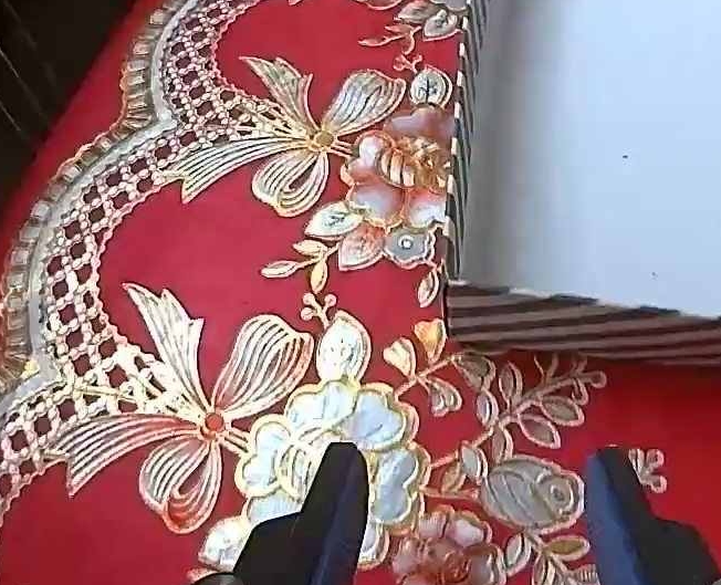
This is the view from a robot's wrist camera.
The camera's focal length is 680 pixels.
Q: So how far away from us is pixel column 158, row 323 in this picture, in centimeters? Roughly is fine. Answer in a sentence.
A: The estimated depth of pixel column 158, row 323 from the camera is 21 cm.
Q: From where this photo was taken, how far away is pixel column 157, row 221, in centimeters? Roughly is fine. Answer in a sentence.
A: Pixel column 157, row 221 is at a depth of 23 cm.
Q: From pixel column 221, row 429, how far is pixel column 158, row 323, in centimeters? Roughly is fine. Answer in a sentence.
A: The estimated distance from pixel column 158, row 323 to pixel column 221, row 429 is 4 cm.
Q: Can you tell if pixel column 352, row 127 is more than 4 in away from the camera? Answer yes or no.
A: Yes
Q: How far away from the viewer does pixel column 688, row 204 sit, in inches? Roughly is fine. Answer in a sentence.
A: The z-distance from the camera to pixel column 688, row 204 is 8 in.
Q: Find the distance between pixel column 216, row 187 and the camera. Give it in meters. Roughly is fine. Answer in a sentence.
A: Pixel column 216, row 187 has a depth from the camera of 0.23 m.
